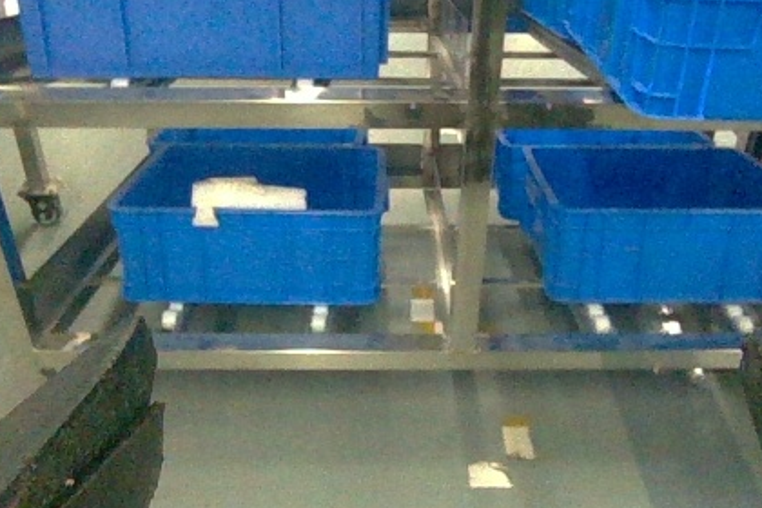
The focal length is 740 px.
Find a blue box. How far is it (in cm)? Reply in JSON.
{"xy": [316, 254], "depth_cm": 114.3}
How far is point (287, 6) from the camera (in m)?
0.89
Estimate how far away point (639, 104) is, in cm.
80.3
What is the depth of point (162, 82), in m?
0.94
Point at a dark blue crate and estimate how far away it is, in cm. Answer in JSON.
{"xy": [630, 224], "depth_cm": 113.5}
